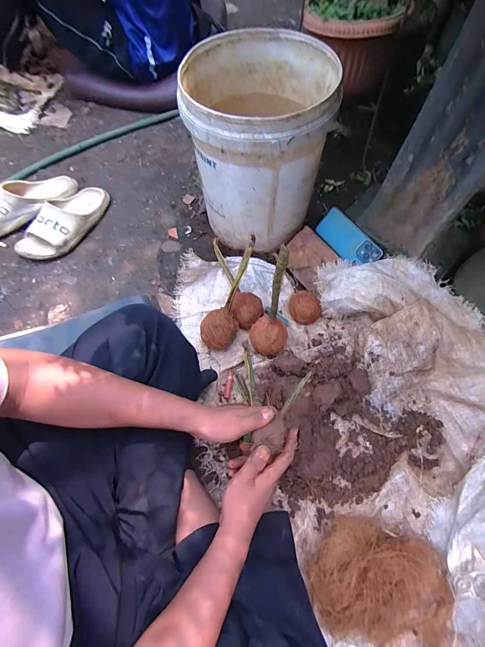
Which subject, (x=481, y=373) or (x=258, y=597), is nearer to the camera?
(x=258, y=597)

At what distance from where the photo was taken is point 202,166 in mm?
699

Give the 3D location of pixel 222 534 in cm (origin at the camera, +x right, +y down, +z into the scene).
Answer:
(-2.5, 26.9, 41.6)

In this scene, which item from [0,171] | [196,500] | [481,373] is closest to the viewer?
[196,500]

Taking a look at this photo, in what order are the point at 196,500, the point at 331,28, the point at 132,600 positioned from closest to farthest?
the point at 132,600, the point at 196,500, the point at 331,28

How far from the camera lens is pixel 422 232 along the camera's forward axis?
666 mm

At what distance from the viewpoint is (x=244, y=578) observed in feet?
1.40

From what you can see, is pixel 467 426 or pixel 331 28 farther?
pixel 331 28

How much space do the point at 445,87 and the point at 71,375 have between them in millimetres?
674

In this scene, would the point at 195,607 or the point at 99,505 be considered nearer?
the point at 195,607

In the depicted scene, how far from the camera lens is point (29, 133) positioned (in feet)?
3.57

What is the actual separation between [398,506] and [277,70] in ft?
3.03

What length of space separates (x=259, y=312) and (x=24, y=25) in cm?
115.3

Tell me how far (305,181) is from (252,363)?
0.41 m

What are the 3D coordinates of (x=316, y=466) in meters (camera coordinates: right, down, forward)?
(0.136, 0.263, 0.600)

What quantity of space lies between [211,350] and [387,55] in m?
0.79

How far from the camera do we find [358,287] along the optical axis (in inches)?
27.56

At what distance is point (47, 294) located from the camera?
80.6 cm

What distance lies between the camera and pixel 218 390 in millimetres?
683

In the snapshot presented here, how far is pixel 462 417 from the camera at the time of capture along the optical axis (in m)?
0.65

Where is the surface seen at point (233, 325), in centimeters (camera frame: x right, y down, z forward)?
(-1.9, 0.5, 69.5)

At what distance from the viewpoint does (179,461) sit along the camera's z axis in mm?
509

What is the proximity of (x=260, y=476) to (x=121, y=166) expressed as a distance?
1003mm
